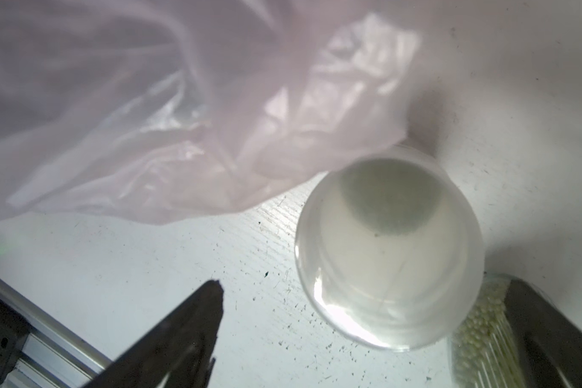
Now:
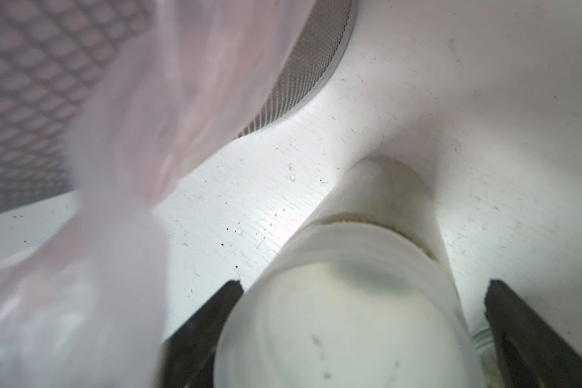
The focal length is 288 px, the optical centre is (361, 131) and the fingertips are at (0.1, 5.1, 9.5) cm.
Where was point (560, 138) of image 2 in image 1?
[538, 112]
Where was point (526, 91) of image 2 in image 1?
[512, 72]
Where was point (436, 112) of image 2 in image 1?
[438, 89]
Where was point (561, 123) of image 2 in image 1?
[540, 100]
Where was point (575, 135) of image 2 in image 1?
[551, 109]
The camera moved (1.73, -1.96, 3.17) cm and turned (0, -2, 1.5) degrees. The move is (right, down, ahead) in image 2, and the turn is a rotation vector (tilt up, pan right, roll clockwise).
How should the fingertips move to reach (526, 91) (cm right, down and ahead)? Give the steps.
Match in image 1: (512, 72)
Lens distortion: small, but non-square pixels can throw off triangulation
Estimated depth ≈ 17.6 cm
Right of the camera = (x - centre x) × depth / focal length = (526 - 361) × 17.6 / 288 = 10.1 cm
Down from the camera = (y - centre y) × depth / focal length = (91 - 131) × 17.6 / 288 = -2.4 cm
From the fingertips = (right, down, depth) - fingertips = (10.1, -2.4, 17.6) - (0.1, 5.1, 9.5) = (10.0, -7.5, 8.1) cm
Between the fingers? no
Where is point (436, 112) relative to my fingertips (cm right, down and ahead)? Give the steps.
Match in image 1: (438, 89)
Lens distortion: small, but non-square pixels can throw off triangulation
Estimated depth ≈ 18.4 cm
Right of the camera = (x - centre x) × depth / focal length = (436 - 361) × 18.4 / 288 = 4.8 cm
Down from the camera = (y - centre y) × depth / focal length = (112 - 131) × 18.4 / 288 = -1.2 cm
From the fingertips = (right, down, depth) - fingertips = (4.8, -1.2, 18.4) - (0.1, 5.1, 9.5) = (4.7, -6.3, 8.9) cm
Between the fingers? no
